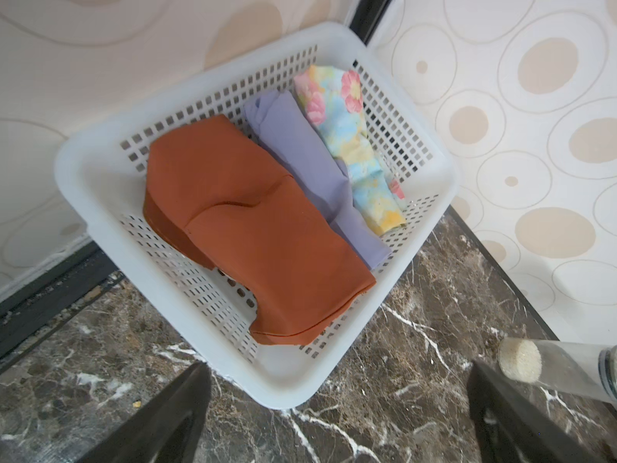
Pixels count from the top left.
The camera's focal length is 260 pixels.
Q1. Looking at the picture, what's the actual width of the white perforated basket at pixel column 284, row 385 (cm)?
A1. 35.8 centimetres

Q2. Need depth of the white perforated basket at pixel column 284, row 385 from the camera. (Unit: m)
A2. 0.213 metres

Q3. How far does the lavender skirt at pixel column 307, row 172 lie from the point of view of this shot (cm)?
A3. 29.6 centimetres

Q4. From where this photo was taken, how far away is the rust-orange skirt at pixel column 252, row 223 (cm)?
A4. 23.1 centimetres

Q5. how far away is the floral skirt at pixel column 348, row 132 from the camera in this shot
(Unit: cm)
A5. 33.0 centimetres

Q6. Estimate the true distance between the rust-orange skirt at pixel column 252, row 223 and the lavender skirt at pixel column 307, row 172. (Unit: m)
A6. 0.096 metres

